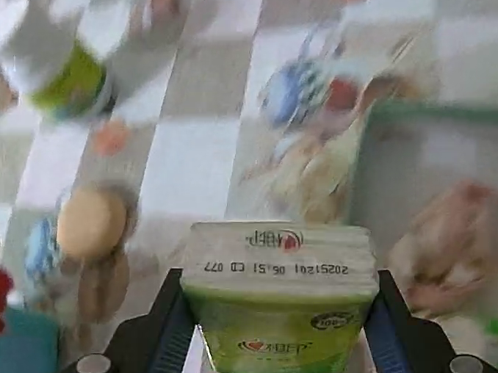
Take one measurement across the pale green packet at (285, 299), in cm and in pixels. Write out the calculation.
Physical size ≈ 4.6 cm
Endpoints: (186, 298), (373, 301)
Apparent size = √((373 - 186)² + (301 - 298)²) = 187 px
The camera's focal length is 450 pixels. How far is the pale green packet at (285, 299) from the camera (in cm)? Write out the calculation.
Depth = focal length · physical size / apparent size = 450 · 4.6 / 187 = 11.1 cm
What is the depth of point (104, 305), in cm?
25.5
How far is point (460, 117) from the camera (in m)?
0.21
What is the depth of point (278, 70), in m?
0.29
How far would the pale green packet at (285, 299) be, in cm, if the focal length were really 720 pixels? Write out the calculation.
Depth = focal length · physical size / apparent size = 720 · 4.6 / 187 = 17.7 cm
